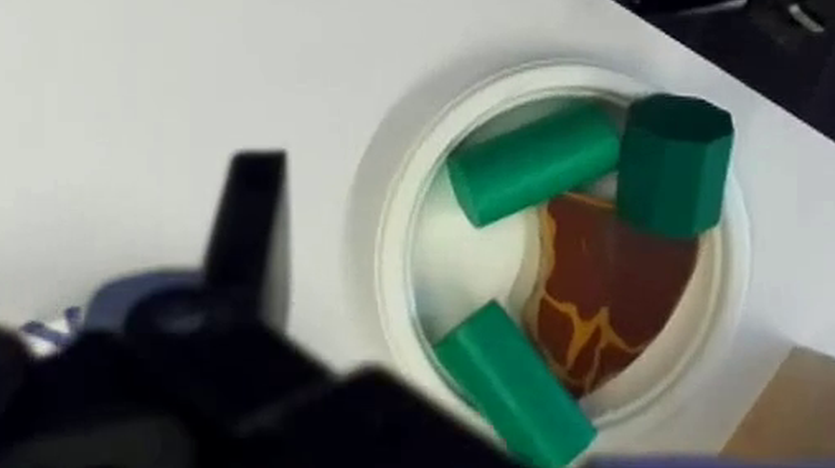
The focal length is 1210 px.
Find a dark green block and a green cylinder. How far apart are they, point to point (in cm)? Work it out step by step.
Dark green block: pixel (679, 127), depth ~ 44.3 cm
Green cylinder: pixel (547, 157), depth ~ 44.5 cm
Gap in the image plane ~ 4.9 cm
Depth gap = 44.5 - 44.3 = 0.2 cm
Straight-line distance = sqrt(gap in the image plane**2 + depth gap**2) = sqrt(4.9**2 + 0.2**2) = 4.9 cm
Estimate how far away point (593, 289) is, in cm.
46.6
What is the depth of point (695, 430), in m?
0.486
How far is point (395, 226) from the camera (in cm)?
44.7
